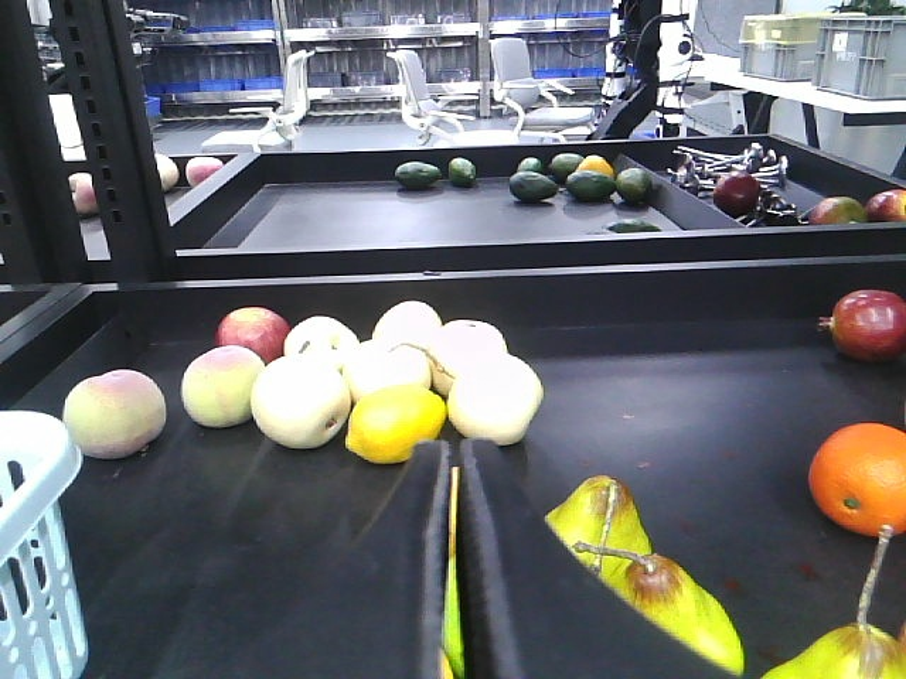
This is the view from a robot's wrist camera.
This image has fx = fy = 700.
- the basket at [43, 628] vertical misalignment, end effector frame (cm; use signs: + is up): -21.1
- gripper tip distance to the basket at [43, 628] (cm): 35.0
